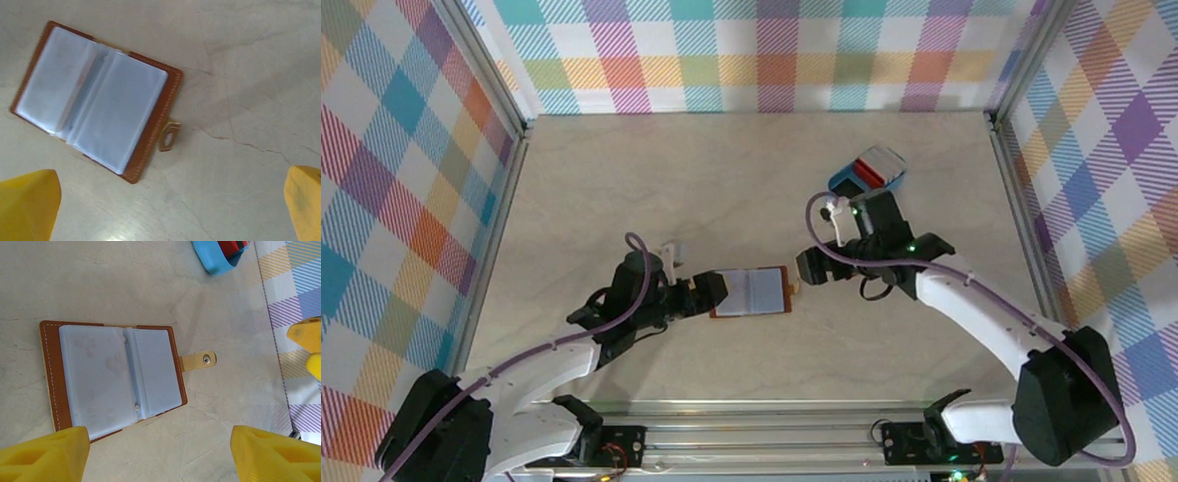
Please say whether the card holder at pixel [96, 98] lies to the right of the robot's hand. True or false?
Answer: False.
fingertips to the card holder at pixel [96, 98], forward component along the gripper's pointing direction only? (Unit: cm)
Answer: 14.3 centimeters.
